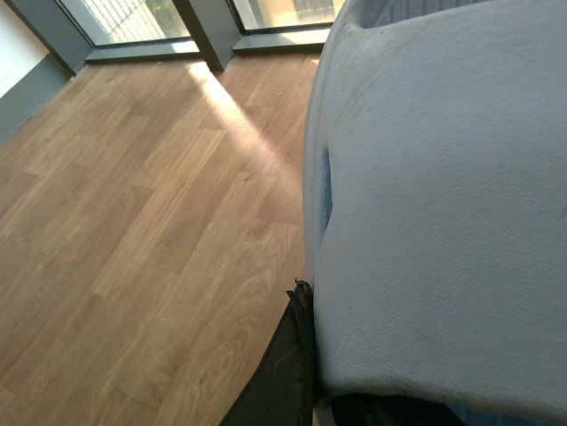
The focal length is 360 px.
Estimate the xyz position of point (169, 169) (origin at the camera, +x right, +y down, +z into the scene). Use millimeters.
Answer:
(-319, -121, 998)

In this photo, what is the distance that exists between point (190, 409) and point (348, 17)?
24.45 inches

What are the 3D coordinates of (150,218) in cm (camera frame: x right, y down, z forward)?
(-33.6, 1.5, 90.0)

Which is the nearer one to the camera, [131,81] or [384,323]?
[384,323]

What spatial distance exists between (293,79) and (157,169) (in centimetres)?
47.5

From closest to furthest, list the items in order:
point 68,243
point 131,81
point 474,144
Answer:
point 474,144, point 68,243, point 131,81

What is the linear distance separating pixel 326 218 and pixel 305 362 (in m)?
0.034

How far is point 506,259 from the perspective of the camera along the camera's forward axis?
0.057 meters

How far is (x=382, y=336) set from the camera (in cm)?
6.3

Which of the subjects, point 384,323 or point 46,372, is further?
point 46,372

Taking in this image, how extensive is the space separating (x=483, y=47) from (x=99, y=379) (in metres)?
0.797

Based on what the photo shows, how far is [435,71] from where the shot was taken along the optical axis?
7.1cm

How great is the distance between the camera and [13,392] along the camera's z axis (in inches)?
28.68

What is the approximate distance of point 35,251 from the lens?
99.5 cm

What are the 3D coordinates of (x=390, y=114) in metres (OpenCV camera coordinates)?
(0.021, -0.020, 0.072)

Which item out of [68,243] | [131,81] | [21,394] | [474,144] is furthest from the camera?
[131,81]

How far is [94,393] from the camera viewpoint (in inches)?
25.78

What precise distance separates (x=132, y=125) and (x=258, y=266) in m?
0.816

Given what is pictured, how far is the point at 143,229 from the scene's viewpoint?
885 mm

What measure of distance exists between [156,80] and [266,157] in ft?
2.497

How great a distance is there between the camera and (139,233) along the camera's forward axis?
88.0 centimetres

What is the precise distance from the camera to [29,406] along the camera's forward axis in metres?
0.692

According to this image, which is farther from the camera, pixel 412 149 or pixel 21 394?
pixel 21 394
